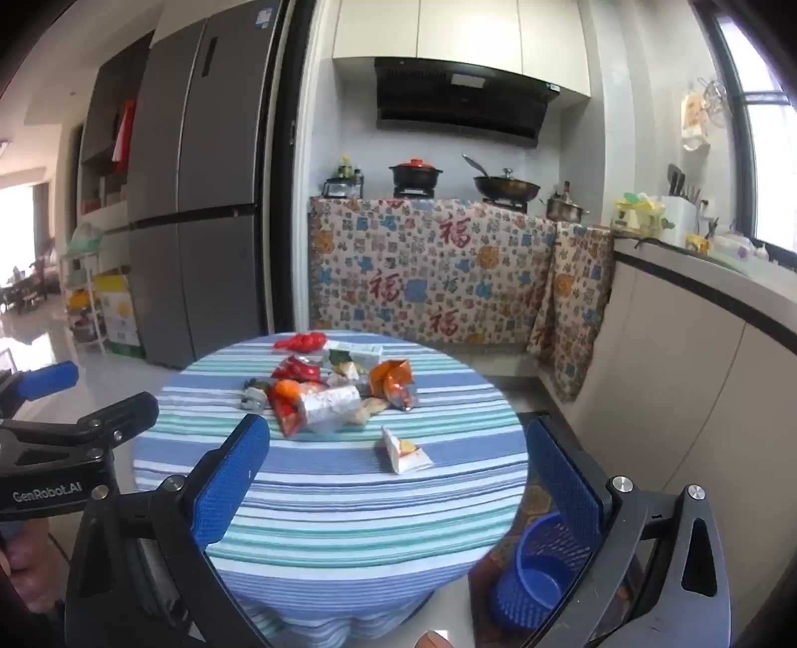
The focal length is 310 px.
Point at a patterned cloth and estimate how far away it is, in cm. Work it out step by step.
Position in the image: (427, 270)
Edges: (439, 343), (469, 201)
Span in the image = sqrt((469 - 439)^2 + (343 - 201)^2) = 145 px
Actual span ≈ 57.6 cm
Depth = focal length * actual span / span in the image = 310 * 57.6 / 145 = 123.1 cm
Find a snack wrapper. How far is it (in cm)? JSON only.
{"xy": [408, 457], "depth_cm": 40.5}
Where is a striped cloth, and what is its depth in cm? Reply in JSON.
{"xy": [333, 548], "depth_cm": 26.2}
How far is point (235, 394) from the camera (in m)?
0.499
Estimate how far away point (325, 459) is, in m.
0.387
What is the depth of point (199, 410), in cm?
43.6
